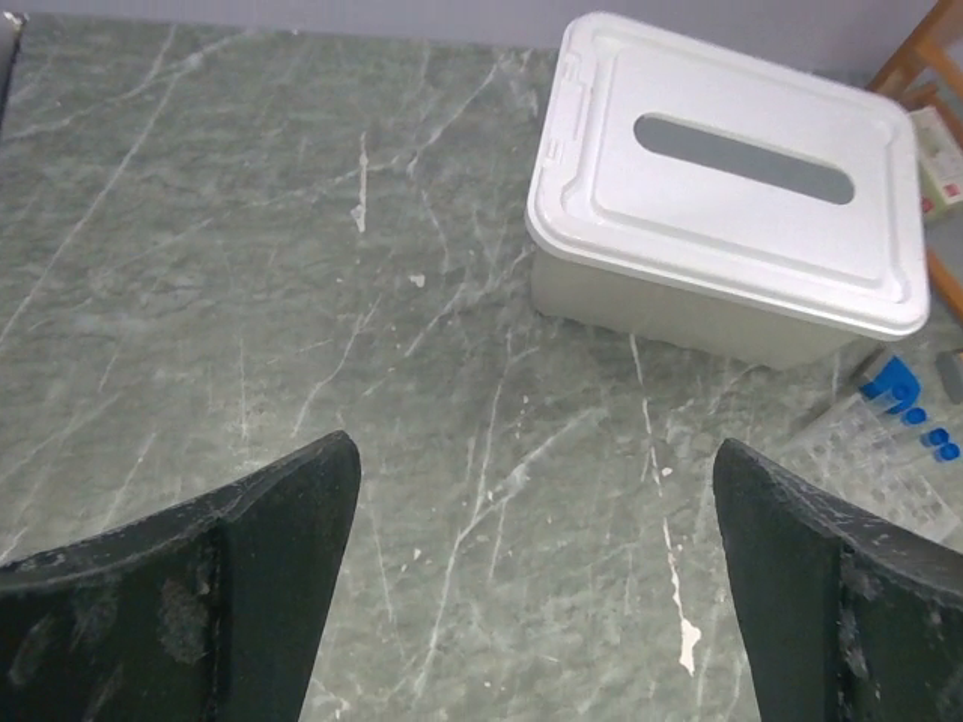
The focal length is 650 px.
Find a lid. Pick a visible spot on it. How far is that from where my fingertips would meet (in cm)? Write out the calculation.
Where the fingertips would meet: pixel (534, 441), depth ~ 14.9 cm
Lid: pixel (724, 179), depth ~ 45.0 cm
Ahead = object depth - fingertip depth = 45.0 - 14.9 = 30.1 cm
Right of the fingertips ~ 12.0 cm
Down from the fingertips ~ -14.6 cm
Total distance = sqrt(ahead**2 + right**2 + down**2) = sqrt(30.1**2 + 12.0**2 + (-14.6)**2) = 35.5 cm
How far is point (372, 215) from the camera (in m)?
0.559
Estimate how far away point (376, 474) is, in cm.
48.3
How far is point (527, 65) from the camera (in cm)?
65.8
